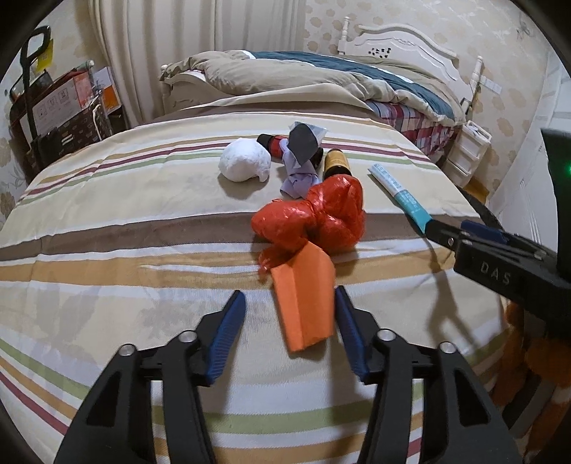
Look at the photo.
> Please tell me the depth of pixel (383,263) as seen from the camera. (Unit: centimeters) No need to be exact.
Approximately 15cm.
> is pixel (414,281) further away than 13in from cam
no
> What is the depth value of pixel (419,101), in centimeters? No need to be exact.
60cm from the camera.
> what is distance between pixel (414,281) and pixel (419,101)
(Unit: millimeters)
They're about 842mm apart.
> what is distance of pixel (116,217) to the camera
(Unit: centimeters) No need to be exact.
Roughly 16cm from the viewpoint.
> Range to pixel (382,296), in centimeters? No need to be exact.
The camera is 13cm from pixel (382,296).
